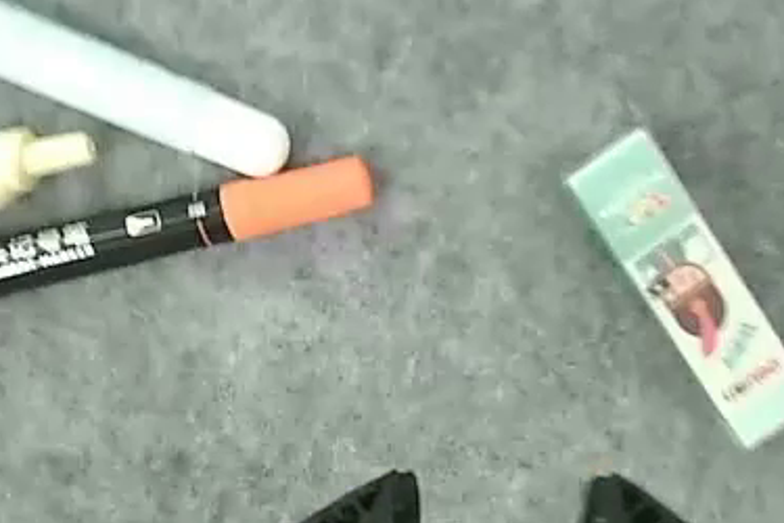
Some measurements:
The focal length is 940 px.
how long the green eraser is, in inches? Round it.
2
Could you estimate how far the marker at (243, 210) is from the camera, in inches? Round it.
6
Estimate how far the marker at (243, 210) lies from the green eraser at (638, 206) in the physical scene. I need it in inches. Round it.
3
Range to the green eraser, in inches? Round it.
6
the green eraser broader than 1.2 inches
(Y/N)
N
